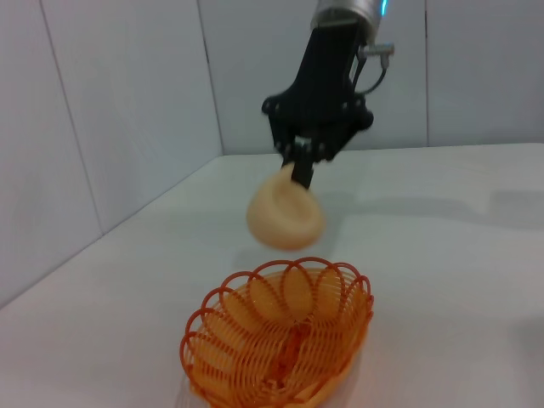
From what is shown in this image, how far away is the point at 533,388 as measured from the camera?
1.139 feet

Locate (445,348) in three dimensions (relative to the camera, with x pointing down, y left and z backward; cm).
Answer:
(10.8, -13.6, -39.6)

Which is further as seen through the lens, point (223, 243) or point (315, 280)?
point (223, 243)

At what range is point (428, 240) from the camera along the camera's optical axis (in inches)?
22.26

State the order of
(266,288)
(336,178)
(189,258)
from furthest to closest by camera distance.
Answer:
1. (336,178)
2. (189,258)
3. (266,288)

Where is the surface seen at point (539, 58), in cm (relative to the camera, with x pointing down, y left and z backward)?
(-22.6, -41.6, -79.7)

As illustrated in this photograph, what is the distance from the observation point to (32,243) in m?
0.572

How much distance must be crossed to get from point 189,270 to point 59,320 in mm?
138

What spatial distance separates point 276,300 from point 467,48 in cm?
58.2

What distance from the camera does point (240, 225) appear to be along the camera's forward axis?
66.8cm

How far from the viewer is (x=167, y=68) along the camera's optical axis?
2.632 feet

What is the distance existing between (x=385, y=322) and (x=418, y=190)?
12.49 inches

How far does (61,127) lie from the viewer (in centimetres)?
60.4

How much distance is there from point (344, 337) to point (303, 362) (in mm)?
39

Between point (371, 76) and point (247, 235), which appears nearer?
point (247, 235)

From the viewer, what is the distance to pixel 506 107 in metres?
0.838

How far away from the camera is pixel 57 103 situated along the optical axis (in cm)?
59.7

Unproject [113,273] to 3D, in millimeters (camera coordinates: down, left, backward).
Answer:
(75, 171, -581)

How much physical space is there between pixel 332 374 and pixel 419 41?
640 millimetres

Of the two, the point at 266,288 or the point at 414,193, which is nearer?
the point at 266,288

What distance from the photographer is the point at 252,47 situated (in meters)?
0.888

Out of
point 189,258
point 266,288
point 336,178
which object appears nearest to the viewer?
point 266,288

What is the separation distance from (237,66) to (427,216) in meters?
0.454
